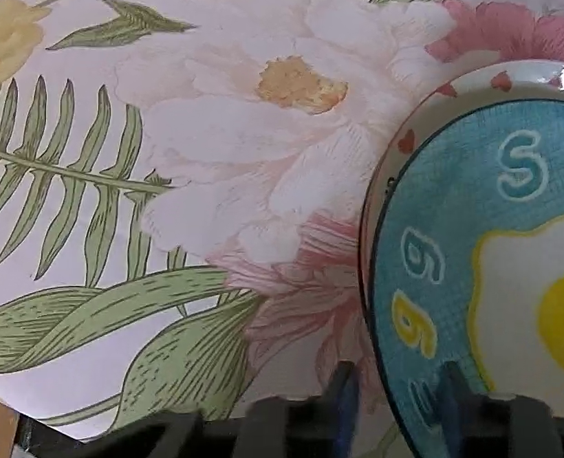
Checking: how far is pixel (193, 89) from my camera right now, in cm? 26.4
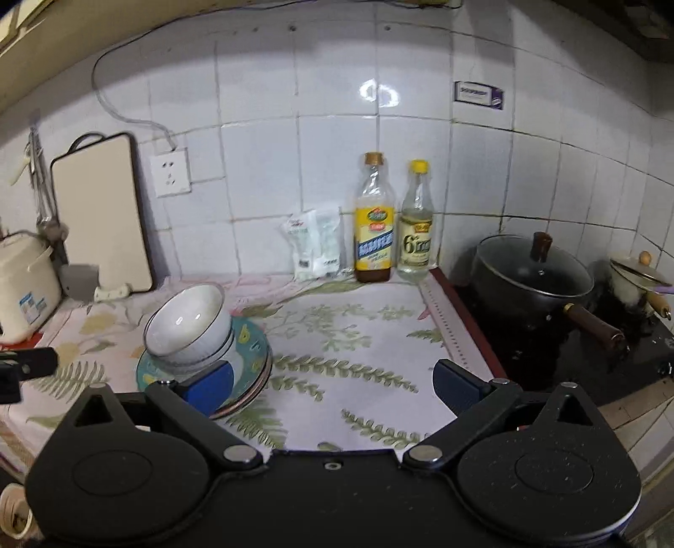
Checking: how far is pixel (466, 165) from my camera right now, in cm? 58.2
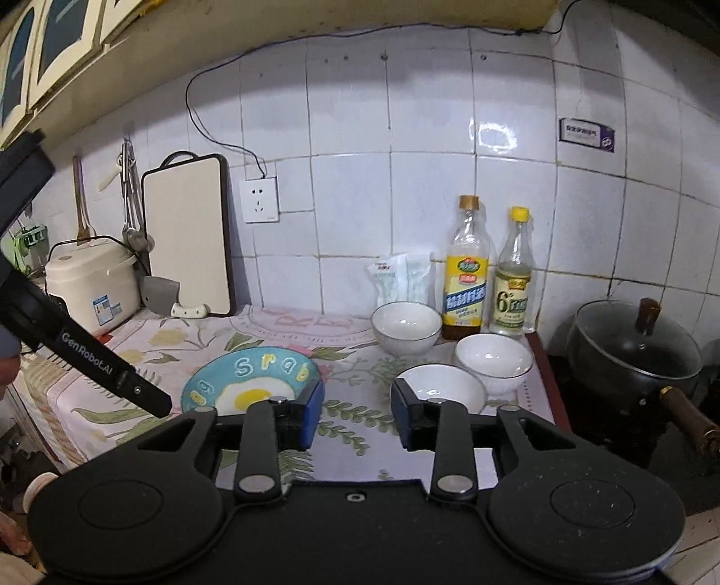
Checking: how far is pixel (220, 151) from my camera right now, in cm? 62.3
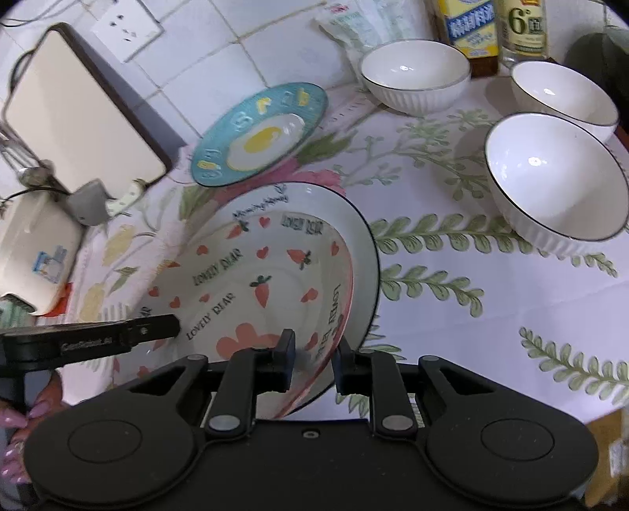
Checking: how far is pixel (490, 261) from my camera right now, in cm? 18.1
